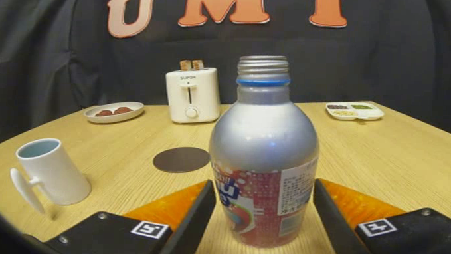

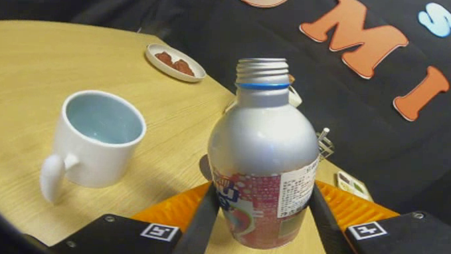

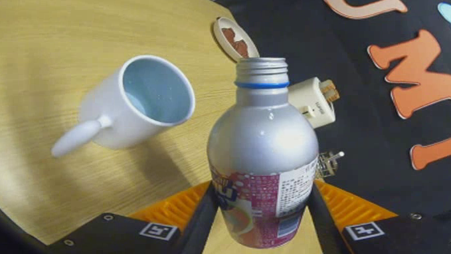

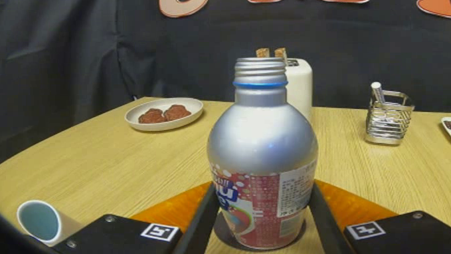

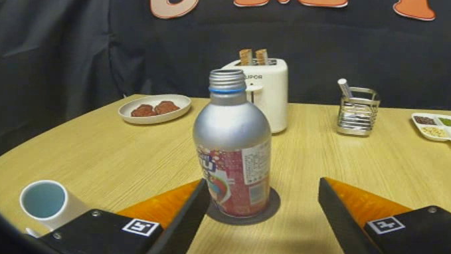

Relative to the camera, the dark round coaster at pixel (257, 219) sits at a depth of 22.5 centimeters.
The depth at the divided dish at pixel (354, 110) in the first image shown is 54.2 centimeters.
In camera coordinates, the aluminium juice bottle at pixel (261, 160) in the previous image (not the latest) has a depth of 10.4 centimeters.
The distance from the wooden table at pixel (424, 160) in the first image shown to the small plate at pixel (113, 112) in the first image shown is 83.0 centimeters.
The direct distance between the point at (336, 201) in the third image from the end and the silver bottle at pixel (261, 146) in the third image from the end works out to 6.4 centimeters.
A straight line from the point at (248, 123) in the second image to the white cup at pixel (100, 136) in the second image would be 19.7 centimeters long.
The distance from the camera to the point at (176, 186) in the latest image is 29.9 centimeters.
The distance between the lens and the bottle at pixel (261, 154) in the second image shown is 10.4 centimeters.
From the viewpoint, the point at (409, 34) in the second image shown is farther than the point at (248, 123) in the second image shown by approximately 39.9 centimeters.
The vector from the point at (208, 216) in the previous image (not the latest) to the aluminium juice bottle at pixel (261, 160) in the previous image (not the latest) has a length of 5.7 centimeters.
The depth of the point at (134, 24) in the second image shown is 86.8 centimeters.
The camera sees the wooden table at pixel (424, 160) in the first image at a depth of 24.5 centimeters.
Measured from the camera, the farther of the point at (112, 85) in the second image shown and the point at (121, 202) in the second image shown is the point at (112, 85) in the second image shown.
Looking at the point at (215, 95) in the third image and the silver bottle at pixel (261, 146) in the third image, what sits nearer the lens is the silver bottle at pixel (261, 146) in the third image.
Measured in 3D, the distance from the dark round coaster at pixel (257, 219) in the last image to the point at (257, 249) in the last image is 4.8 centimeters.
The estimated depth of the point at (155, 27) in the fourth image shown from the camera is 74.6 centimeters.
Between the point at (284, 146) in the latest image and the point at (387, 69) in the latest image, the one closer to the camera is the point at (284, 146) in the latest image.
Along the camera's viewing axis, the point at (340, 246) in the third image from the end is 6.9 centimeters out.
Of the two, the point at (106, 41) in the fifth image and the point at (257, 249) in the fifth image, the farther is the point at (106, 41) in the fifth image.
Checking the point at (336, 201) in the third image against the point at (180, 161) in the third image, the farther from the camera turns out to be the point at (180, 161) in the third image.
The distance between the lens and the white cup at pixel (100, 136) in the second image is 22.1 centimeters.
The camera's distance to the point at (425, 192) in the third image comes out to 51.1 centimeters.
